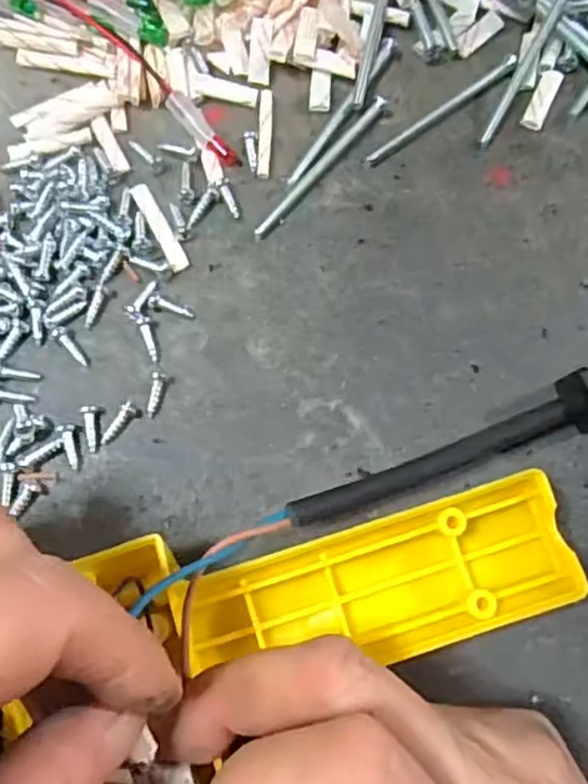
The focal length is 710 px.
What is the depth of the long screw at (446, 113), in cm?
23.2
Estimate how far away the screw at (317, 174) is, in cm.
22.7
